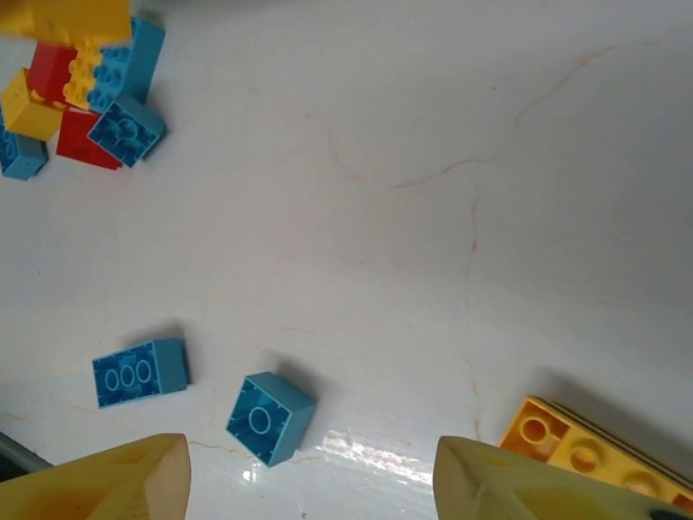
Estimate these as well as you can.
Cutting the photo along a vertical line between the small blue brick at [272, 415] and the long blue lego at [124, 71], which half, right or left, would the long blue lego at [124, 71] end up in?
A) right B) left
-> B
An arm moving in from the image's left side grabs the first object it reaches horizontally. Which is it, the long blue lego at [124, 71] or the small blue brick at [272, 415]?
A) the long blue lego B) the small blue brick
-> A
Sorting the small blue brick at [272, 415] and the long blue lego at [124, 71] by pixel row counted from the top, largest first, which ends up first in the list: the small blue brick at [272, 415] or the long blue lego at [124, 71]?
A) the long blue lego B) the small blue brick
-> B
